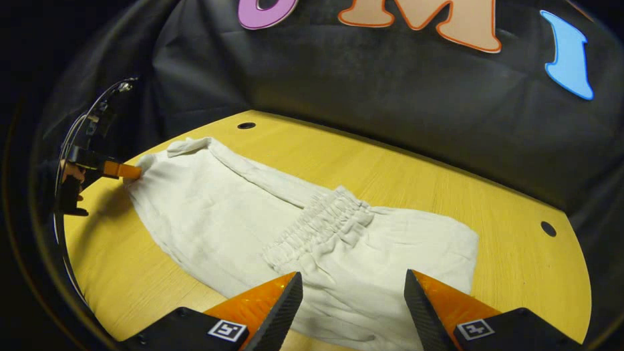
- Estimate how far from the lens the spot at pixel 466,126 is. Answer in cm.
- around 38.3 centimetres
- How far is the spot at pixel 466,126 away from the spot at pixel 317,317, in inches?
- around 19.7 inches
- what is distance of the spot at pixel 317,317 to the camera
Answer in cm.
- around 16.1 centimetres
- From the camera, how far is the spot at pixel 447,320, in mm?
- around 62 millimetres
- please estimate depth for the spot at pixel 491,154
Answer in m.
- around 0.375 metres
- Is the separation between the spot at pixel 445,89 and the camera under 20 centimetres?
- no
